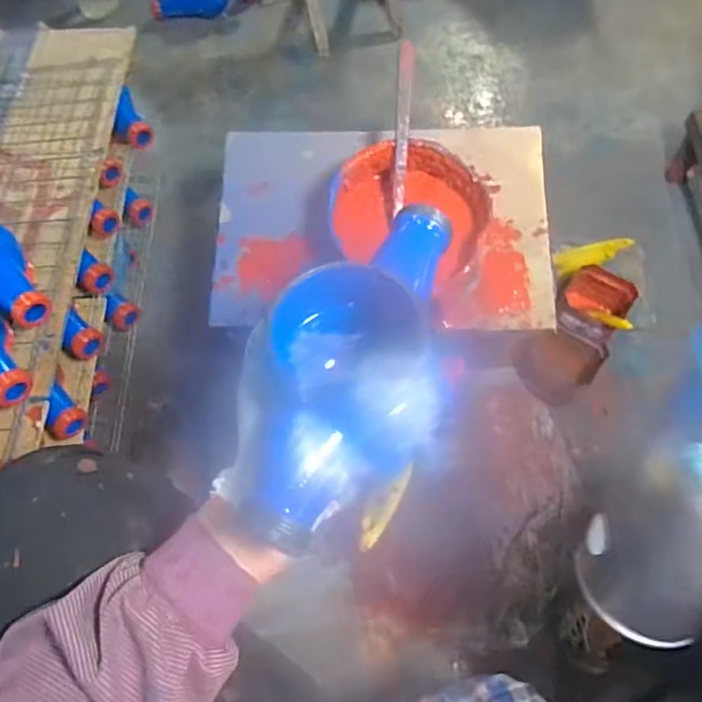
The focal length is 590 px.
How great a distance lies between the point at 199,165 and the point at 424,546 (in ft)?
2.44

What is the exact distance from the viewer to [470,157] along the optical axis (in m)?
0.67

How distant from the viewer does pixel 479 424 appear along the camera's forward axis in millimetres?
789

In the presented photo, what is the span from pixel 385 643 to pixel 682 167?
2.819ft

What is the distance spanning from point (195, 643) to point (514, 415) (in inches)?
22.26

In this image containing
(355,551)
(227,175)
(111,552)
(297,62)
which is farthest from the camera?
(297,62)

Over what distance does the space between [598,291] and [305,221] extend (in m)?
0.43

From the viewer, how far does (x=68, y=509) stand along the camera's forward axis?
350 mm

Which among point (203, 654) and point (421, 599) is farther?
point (421, 599)

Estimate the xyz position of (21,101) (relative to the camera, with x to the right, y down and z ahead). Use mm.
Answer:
(-477, -362, 829)

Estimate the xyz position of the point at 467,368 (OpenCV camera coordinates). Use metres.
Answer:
(0.161, 0.022, 0.811)

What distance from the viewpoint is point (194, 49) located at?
1120 mm

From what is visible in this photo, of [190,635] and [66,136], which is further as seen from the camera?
[66,136]

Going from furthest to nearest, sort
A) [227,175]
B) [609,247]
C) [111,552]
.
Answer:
[609,247], [227,175], [111,552]

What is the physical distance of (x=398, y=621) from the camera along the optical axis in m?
0.73

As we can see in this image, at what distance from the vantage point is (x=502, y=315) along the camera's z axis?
62.9cm

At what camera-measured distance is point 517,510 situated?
2.455ft

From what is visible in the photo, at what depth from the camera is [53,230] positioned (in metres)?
0.74

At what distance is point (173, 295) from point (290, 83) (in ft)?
1.54

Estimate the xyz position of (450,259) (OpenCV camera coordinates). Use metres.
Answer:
(0.108, -0.100, 0.627)

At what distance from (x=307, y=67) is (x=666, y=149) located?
0.67 metres

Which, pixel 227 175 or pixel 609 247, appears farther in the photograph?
pixel 609 247

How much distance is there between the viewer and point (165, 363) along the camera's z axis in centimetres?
93.6
